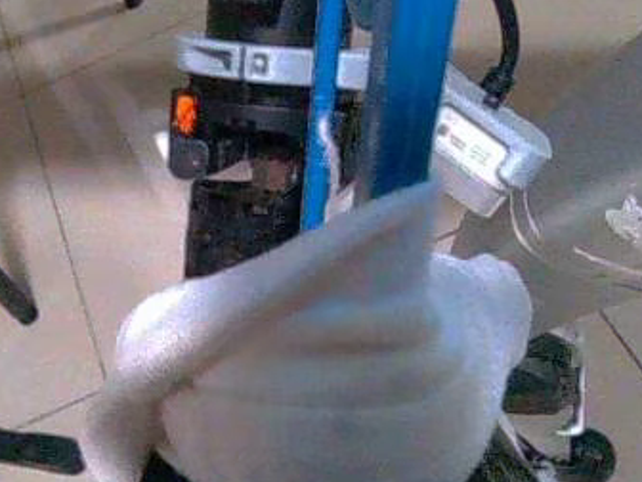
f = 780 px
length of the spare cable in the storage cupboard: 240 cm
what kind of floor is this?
it's a pale, beige-looking tiled floor.

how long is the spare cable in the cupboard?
240 cm

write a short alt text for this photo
a white cloth bunched up in front of blue bars and black and grey equipment.

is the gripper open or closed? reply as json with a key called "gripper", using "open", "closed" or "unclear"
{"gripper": "unclear"}

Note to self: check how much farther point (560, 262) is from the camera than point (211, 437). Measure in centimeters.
About 31.8 cm.

